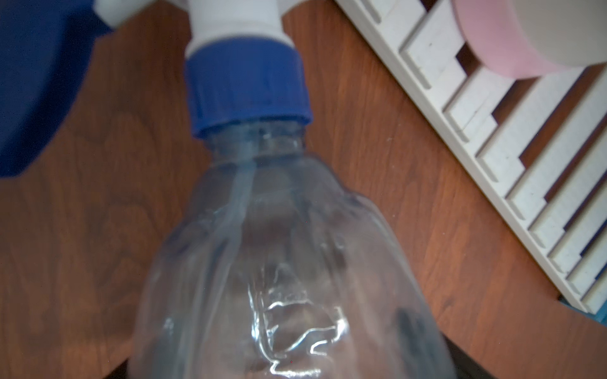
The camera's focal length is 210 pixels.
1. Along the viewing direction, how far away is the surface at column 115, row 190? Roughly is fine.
About 9 cm.
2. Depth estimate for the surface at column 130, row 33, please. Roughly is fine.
About 8 cm.
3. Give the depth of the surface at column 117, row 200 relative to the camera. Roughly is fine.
About 9 cm.
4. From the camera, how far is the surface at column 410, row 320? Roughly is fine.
About 8 cm.
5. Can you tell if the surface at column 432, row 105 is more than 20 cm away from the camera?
No.
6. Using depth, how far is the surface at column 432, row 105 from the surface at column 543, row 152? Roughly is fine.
About 8 cm.
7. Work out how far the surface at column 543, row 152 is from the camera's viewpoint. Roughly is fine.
About 12 cm.
